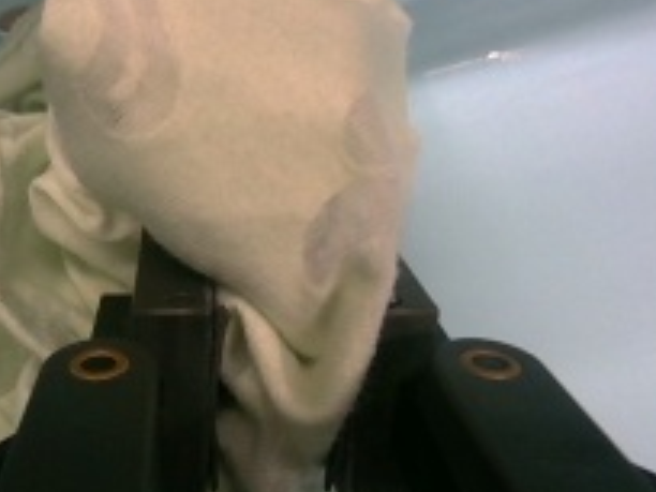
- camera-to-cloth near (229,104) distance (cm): 8.1
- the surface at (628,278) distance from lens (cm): 13.4
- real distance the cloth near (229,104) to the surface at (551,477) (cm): 5.1
